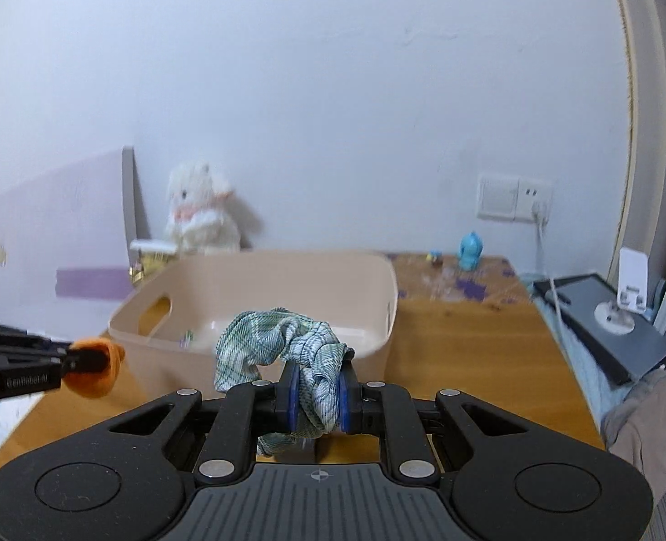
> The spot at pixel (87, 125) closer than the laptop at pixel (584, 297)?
no
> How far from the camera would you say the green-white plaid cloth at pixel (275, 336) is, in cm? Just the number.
13.7
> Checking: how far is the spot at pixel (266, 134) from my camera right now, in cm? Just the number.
65.0
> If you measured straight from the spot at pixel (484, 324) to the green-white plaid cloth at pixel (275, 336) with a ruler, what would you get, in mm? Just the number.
418
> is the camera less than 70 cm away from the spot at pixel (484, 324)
yes
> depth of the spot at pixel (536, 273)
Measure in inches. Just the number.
27.0
